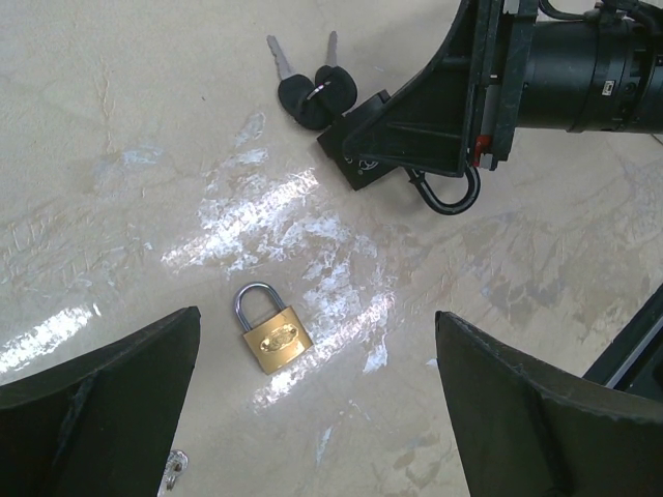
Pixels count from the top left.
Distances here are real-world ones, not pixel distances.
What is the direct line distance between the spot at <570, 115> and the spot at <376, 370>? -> about 203 mm
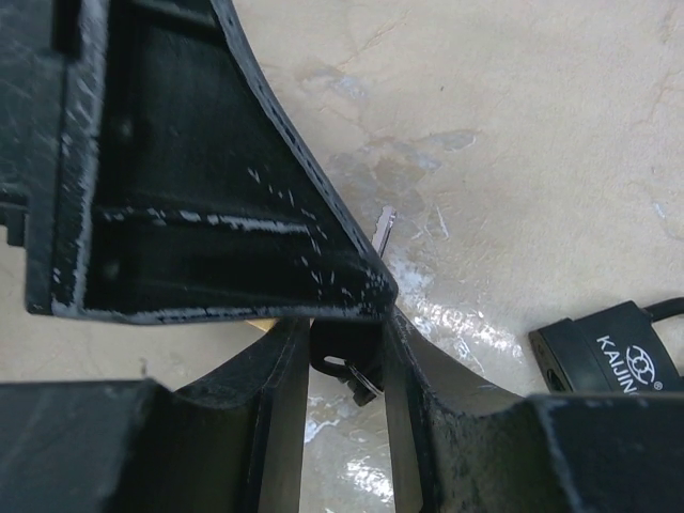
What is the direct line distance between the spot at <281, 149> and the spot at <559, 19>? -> about 253 mm
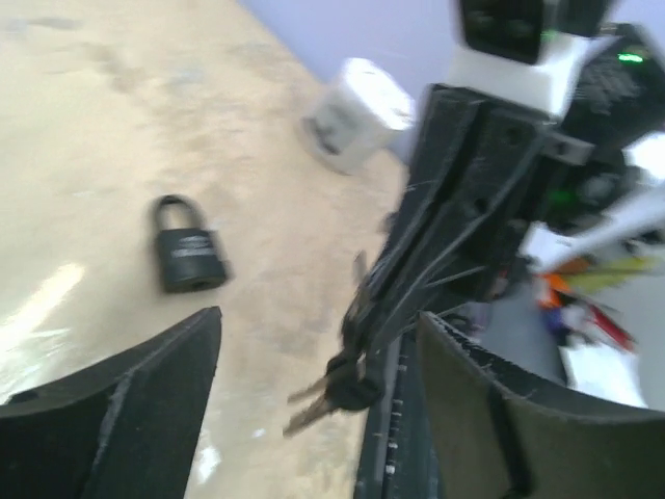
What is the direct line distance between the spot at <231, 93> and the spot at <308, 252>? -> about 217 mm
